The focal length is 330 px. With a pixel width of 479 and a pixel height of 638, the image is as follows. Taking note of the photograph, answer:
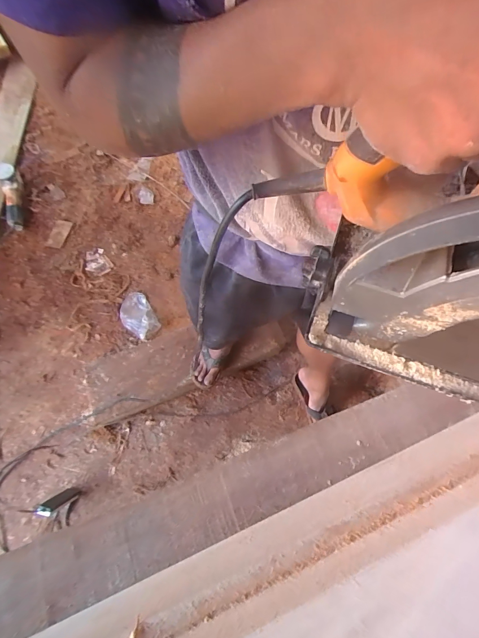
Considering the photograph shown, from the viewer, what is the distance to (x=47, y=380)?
1.303 meters

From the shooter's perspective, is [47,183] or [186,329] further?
[47,183]

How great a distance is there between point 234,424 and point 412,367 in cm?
101.5

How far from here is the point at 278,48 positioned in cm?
16.7

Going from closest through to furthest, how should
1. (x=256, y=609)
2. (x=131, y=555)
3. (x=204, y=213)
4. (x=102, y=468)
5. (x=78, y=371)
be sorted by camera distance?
(x=256, y=609) → (x=131, y=555) → (x=204, y=213) → (x=102, y=468) → (x=78, y=371)

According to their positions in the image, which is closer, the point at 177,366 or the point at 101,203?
the point at 177,366

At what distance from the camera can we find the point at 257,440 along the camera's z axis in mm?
1146

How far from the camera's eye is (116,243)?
1.465 metres

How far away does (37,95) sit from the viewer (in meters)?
1.964

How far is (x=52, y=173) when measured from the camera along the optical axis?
5.446ft

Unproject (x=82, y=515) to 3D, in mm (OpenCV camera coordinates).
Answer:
(-511, 639, 1064)

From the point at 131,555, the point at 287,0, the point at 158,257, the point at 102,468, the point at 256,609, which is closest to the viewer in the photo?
the point at 287,0

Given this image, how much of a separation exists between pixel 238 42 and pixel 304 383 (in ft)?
3.384

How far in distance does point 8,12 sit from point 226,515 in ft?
1.412

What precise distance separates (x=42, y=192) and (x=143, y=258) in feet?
2.142

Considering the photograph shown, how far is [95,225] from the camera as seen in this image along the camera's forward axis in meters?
1.498

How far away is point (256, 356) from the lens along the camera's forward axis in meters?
1.168

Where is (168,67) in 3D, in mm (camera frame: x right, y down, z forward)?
(-44, -156, 203)

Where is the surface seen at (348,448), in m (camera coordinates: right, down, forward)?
(0.122, 0.144, 0.365)

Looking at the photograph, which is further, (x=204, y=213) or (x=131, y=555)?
(x=204, y=213)

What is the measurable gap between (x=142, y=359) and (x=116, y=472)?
39.0cm

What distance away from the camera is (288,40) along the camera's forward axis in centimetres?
16.3

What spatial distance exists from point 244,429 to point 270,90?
1.105 m
